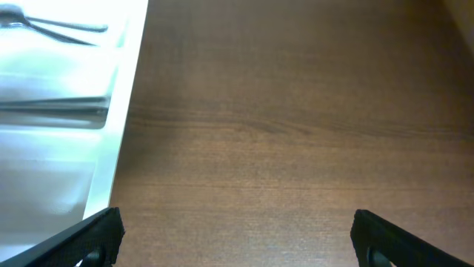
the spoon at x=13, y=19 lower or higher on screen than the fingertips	higher
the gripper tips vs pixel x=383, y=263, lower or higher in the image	higher
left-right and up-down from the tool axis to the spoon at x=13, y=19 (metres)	0.28 left; 0.08 up
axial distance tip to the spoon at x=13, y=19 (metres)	0.26
